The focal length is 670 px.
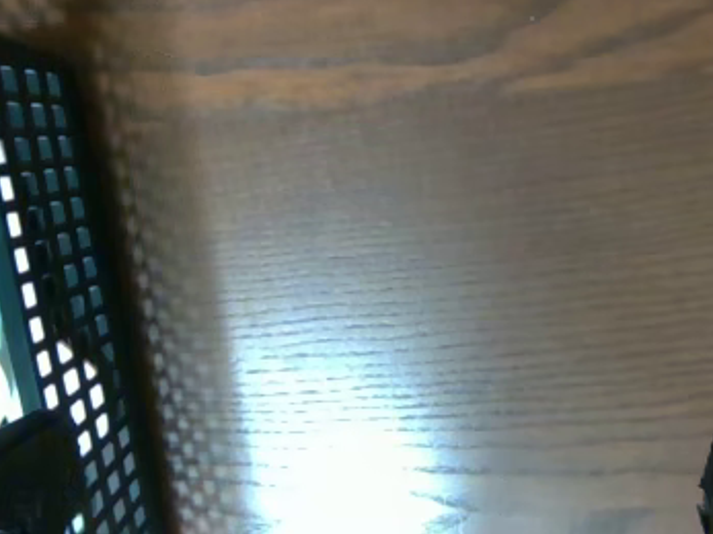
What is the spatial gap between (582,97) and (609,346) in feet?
0.335

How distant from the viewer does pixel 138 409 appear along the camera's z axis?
305mm

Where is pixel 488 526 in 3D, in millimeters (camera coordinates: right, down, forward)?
(59, 115, 299)

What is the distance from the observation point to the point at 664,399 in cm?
27.4

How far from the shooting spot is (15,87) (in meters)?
0.231

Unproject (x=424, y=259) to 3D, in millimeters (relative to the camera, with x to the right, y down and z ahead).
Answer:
(29, -3, 277)

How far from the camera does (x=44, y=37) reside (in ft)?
0.923

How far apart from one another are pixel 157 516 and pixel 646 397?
8.77 inches

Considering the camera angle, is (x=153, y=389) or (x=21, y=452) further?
(x=153, y=389)

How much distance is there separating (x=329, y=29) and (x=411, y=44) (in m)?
0.034

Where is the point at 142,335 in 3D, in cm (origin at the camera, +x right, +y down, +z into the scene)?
(-9.5, 3.0, 30.4)

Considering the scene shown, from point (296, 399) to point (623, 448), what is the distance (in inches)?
5.58

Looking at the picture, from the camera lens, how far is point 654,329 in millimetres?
269

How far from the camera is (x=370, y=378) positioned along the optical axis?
0.960 feet

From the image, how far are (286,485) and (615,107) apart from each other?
0.216 metres

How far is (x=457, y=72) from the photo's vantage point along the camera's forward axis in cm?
25.9

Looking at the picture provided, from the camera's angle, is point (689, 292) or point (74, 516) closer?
point (74, 516)

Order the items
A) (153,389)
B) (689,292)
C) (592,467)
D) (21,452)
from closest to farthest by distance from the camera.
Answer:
(21,452)
(689,292)
(592,467)
(153,389)

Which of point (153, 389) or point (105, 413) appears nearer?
point (105, 413)

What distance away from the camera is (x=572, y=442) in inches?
11.20

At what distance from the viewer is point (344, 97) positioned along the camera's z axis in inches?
10.54

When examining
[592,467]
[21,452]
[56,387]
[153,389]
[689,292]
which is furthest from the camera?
[153,389]

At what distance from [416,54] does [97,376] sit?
0.589 feet
